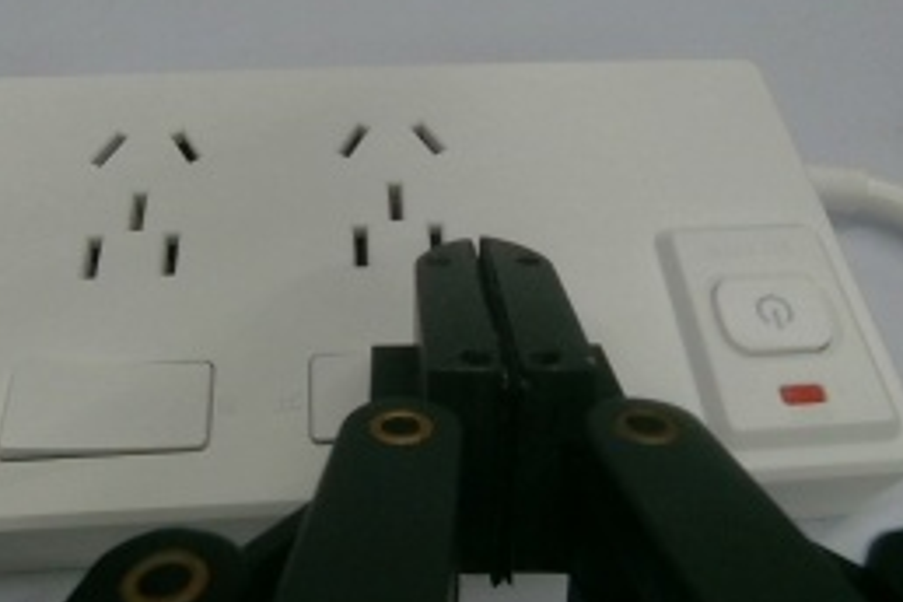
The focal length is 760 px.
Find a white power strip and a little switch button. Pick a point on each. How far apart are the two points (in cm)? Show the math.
White power strip: at (29, 292), depth ≈ 12.0 cm
Little switch button: at (771, 306), depth ≈ 12.0 cm
Offset across the image ≈ 11.8 cm
Depth offset = 12.0 − 12.0 = 0.0 cm
Straight-line distance = √(offset across the image² + depth offset²) = √(11.8² + 0.0²) = 11.8 cm
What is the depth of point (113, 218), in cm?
12.8
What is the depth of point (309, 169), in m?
0.135
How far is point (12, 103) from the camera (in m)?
0.142
